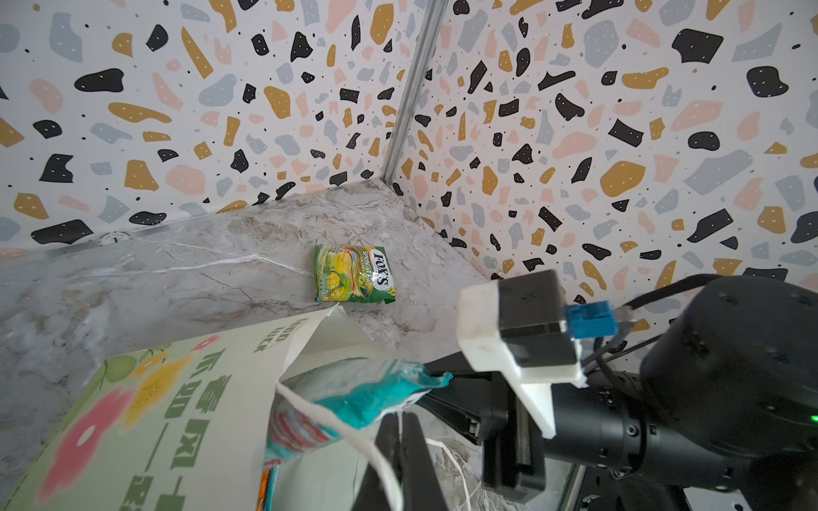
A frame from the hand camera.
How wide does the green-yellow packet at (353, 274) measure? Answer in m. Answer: around 0.139 m
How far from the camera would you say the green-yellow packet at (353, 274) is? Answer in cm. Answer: around 51.2 cm
